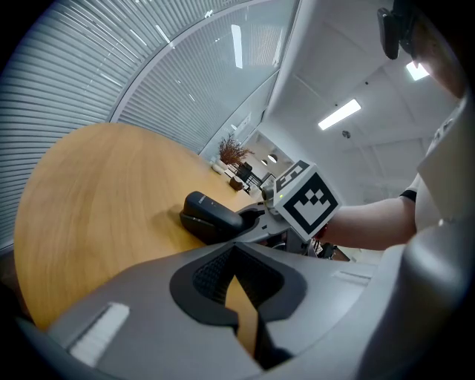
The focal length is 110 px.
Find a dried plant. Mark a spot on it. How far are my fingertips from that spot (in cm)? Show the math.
Where the fingertips would meet: pixel (244, 240), depth ≈ 11.0 cm
Dried plant: pixel (233, 154), depth ≈ 70.1 cm
Forward = object depth − fingertip depth = 70.1 − 11.0 = 59.1 cm
Right of the fingertips ≈ -3.1 cm
Down from the fingertips ≈ -28.3 cm
Distance = √(forward² + right² + down²) = √(59.1² + (-3.1)² + (-28.3)²) = 65.6 cm
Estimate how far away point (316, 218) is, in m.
0.106
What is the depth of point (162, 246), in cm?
11.1
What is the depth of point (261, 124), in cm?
333.0
